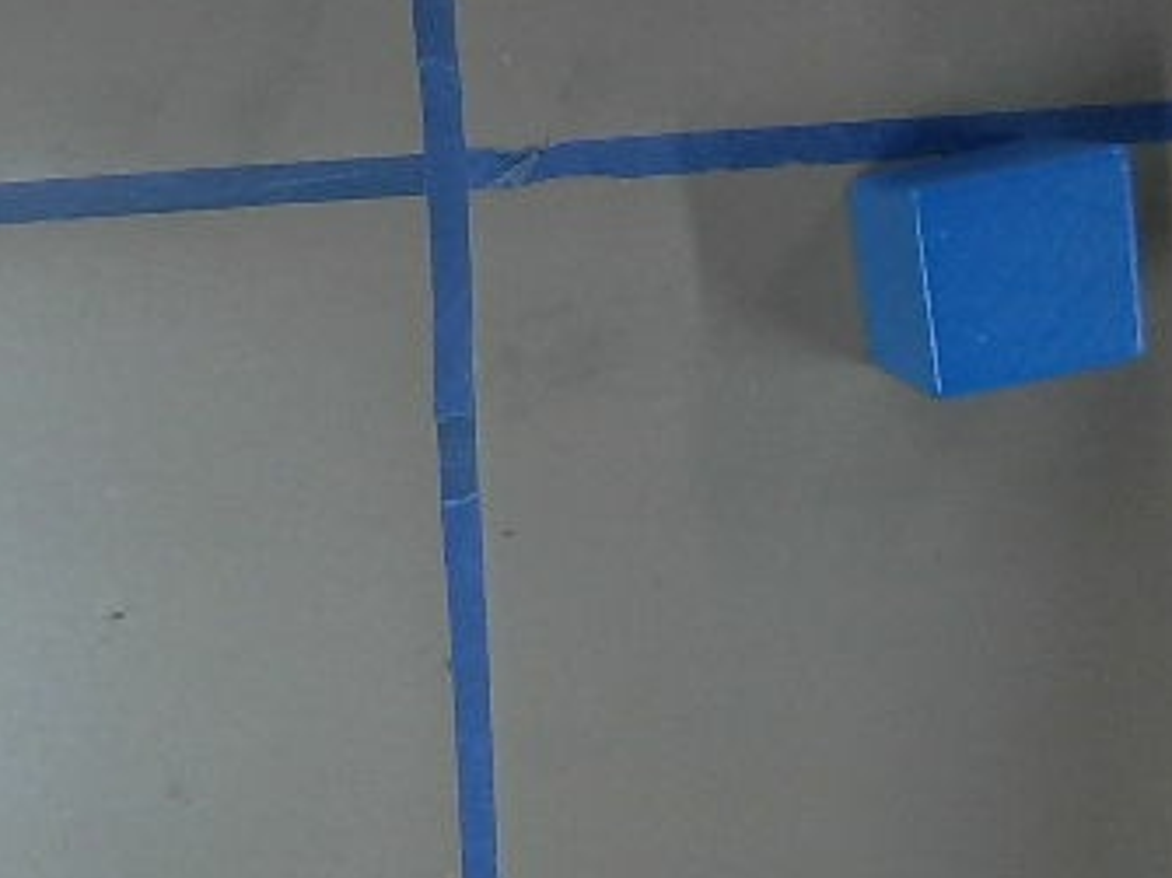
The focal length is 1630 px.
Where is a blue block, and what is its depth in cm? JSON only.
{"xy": [998, 271], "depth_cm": 36.4}
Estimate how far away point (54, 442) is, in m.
0.42
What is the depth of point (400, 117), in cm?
40.0
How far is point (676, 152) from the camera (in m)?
0.40
